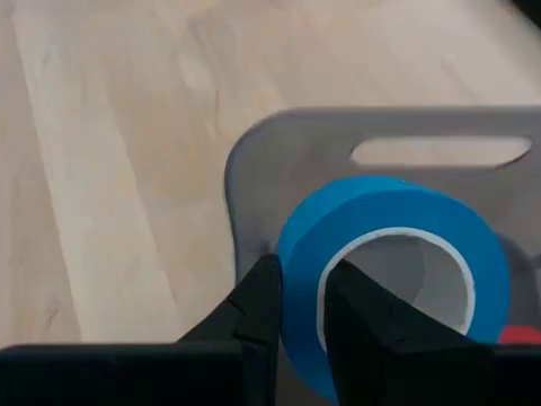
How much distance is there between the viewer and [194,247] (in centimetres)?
18.4

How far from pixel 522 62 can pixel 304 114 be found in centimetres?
13.5

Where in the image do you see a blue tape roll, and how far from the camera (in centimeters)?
(396,259), 11.1 centimeters

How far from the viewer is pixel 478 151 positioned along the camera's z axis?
19.7cm

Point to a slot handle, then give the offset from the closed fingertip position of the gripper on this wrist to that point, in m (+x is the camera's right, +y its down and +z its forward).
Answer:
[441, 150], offset (0.084, -0.047, 0.089)

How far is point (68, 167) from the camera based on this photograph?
0.206 metres

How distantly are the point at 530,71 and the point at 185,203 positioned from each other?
21.4cm

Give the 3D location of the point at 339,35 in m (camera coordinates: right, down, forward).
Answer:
(0.045, -0.108, 0.236)

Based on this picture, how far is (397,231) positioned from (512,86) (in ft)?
0.586

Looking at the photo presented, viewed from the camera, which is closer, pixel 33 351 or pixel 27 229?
pixel 33 351

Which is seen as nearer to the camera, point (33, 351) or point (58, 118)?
point (33, 351)

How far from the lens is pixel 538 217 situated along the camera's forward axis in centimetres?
18.1

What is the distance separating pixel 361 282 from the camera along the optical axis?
8.3cm

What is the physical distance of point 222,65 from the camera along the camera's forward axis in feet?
0.757

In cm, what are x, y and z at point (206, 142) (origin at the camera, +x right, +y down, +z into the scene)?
(-3.7, -3.5, 20.8)

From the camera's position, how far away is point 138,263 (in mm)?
182

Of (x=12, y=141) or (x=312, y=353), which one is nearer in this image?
(x=312, y=353)

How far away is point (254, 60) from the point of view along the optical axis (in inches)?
9.10

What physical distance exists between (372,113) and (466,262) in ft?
0.433
